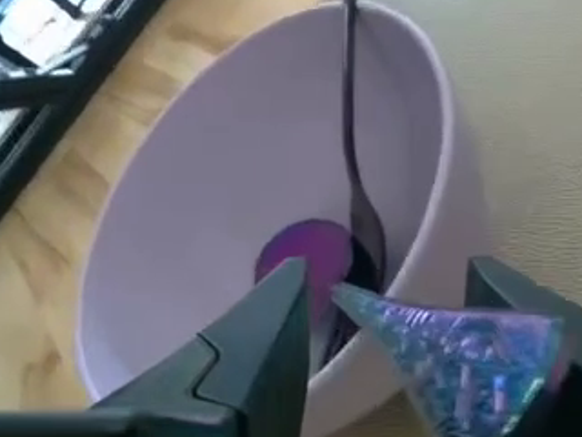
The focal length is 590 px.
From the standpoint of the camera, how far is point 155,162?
0.764ft

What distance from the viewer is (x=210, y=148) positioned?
235 millimetres

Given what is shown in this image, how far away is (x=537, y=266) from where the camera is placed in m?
0.189

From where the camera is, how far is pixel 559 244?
18.7 centimetres

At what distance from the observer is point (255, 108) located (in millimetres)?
231

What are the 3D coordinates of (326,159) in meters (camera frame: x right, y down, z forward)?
(0.014, -0.022, 0.223)

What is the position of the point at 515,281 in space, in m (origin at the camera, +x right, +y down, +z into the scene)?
(0.036, 0.010, 0.094)

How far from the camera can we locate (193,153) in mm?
235

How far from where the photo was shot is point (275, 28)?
216 millimetres

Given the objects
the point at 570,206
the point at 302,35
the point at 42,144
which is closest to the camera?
the point at 570,206

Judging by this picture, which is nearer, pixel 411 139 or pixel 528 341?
pixel 528 341

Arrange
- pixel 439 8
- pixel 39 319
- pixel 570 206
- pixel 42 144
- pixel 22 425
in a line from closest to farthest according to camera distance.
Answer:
pixel 22 425, pixel 570 206, pixel 439 8, pixel 39 319, pixel 42 144

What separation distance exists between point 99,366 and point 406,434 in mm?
98

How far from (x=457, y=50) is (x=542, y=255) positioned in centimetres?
11.3

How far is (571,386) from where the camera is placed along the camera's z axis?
0.070 metres

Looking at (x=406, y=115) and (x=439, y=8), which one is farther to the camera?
(x=439, y=8)

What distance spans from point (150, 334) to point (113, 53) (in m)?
0.374

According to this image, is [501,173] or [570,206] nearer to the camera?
[570,206]

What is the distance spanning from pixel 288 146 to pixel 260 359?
16.6 cm

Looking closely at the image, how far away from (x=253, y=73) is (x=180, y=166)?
1.80 inches

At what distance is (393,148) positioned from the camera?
0.675 feet

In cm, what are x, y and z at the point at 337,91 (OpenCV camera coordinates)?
(1.7, -4.6, 21.3)

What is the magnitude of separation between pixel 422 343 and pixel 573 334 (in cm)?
2.0
